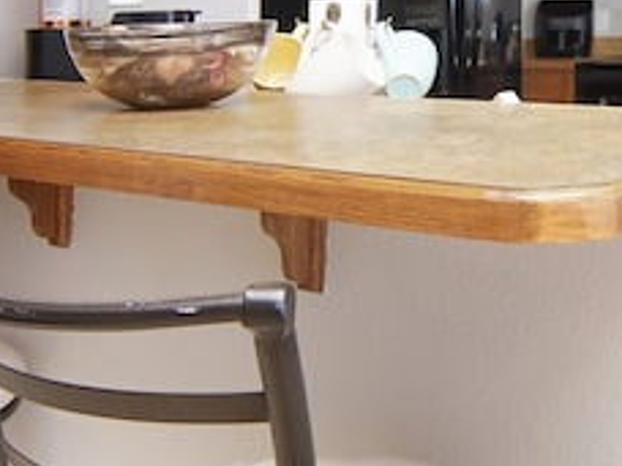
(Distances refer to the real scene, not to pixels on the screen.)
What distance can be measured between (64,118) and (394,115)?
39 cm

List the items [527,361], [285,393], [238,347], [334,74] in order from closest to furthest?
[285,393]
[527,361]
[238,347]
[334,74]

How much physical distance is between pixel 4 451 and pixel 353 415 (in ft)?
1.42

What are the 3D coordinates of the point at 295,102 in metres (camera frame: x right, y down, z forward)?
(-0.02, -0.18, 1.59)

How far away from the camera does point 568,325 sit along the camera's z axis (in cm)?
111

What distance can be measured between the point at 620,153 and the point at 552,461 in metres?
0.36

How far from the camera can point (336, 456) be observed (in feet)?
4.43

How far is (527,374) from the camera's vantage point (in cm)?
115

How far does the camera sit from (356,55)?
1775mm

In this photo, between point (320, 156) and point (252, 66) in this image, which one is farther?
point (252, 66)

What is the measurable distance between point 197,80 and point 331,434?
0.48 metres

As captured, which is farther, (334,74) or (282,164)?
(334,74)

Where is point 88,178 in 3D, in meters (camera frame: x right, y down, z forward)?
(-0.20, -0.05, 1.11)

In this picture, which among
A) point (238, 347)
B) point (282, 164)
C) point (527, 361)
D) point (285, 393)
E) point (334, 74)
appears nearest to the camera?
point (285, 393)

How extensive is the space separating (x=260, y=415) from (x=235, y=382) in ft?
2.30

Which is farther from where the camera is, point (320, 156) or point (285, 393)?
point (320, 156)

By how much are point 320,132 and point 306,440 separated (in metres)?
0.47

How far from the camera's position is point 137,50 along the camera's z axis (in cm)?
148

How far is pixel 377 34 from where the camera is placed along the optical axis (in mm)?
1816

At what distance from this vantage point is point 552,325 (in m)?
1.12

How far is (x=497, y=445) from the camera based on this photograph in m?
1.19

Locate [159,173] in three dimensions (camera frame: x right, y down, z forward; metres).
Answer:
(-0.13, -0.05, 1.04)

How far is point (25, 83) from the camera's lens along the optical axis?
2057 millimetres
